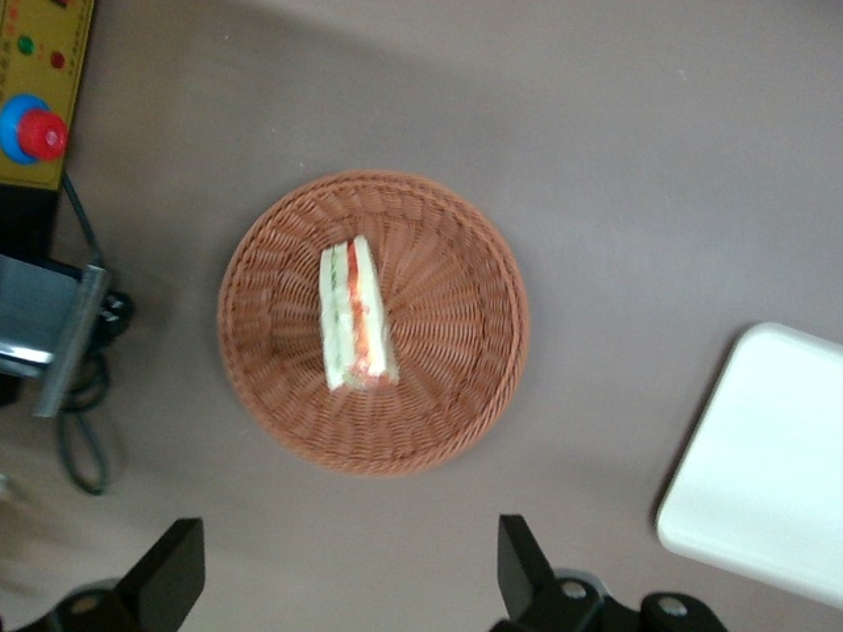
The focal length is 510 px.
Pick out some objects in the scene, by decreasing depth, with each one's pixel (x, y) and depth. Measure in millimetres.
- white plastic tray: [756, 491], 566 mm
- brown wicker basket: [453, 290], 519 mm
- wrapped sandwich: [358, 354], 417 mm

